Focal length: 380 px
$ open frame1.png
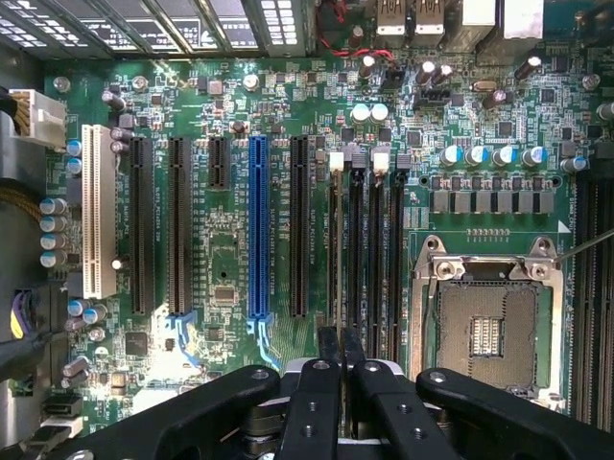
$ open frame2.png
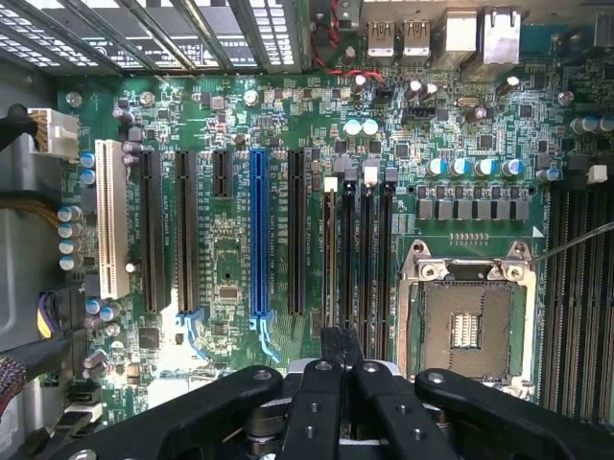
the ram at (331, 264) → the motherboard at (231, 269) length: 5.6 cm.
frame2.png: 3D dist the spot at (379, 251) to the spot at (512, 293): 7.8 cm.
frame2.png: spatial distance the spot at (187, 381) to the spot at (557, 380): 21.3 cm.
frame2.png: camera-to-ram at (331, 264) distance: 20.7 cm.
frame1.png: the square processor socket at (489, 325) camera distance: 19.0 cm.
